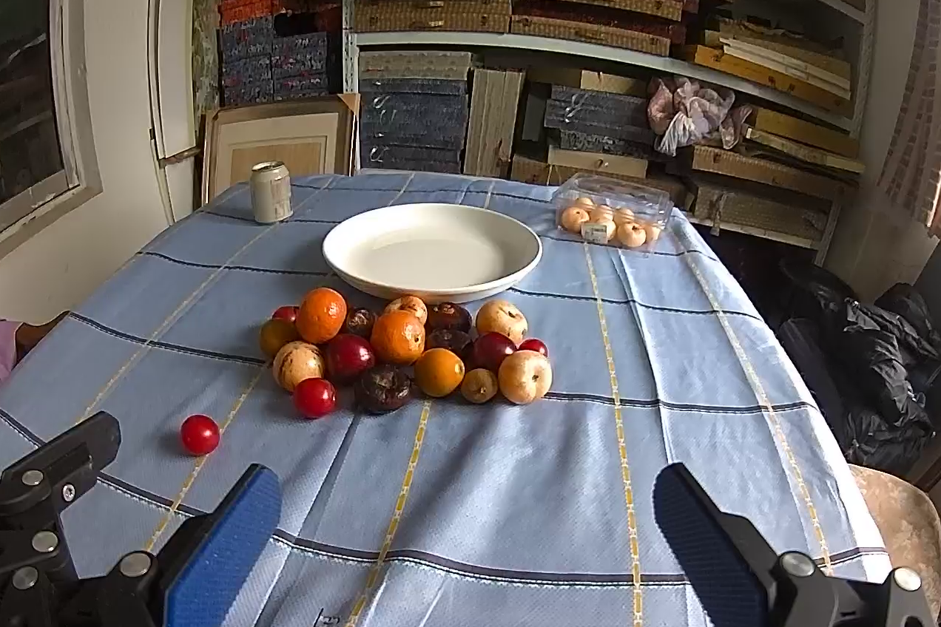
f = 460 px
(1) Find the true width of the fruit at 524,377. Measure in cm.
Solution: 4.4
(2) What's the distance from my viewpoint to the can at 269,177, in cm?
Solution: 60.9
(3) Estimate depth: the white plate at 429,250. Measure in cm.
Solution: 56.9
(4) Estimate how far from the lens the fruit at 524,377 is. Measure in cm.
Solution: 34.7
